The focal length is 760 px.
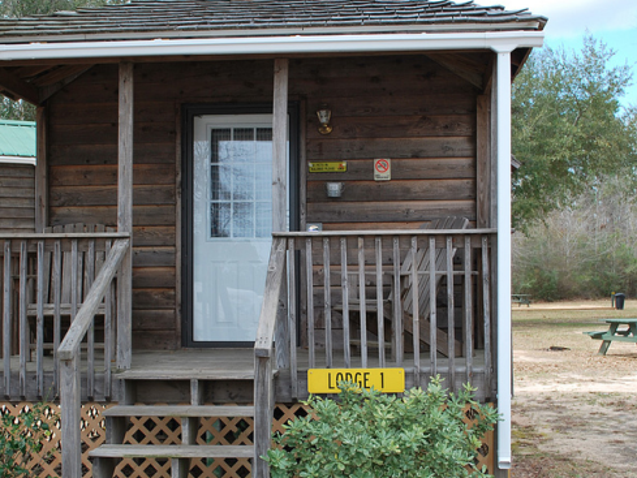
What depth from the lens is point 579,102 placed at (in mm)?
19381

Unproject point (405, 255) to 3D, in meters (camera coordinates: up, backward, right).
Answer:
(-0.13, -5.86, 0.67)

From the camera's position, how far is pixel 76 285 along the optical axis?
460 centimetres

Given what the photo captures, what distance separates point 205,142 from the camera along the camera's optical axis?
249 inches

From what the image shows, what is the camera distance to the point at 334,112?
20.4 ft

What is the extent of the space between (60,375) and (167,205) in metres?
2.53

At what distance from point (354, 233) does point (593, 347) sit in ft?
36.6

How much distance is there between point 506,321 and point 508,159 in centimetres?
96

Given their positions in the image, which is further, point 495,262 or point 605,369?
point 605,369

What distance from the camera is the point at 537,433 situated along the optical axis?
6685 mm

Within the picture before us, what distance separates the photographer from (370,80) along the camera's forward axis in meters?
6.21

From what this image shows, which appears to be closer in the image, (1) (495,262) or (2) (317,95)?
(1) (495,262)

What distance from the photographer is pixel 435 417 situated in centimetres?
393

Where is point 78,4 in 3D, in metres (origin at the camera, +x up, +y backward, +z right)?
(4.94, -16.08, -5.06)

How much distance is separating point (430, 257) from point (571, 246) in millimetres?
32933

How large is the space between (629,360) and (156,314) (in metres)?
8.88

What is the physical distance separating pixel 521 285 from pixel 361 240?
1214 inches

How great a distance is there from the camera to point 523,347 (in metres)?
14.5

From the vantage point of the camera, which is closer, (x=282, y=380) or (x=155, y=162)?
(x=282, y=380)

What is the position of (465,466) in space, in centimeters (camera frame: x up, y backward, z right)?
(-137, -453, 89)

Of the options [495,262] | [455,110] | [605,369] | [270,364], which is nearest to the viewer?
[270,364]

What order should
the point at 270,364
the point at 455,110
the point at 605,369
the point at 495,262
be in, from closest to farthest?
the point at 270,364 → the point at 495,262 → the point at 455,110 → the point at 605,369

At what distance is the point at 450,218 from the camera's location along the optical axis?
18.7 ft
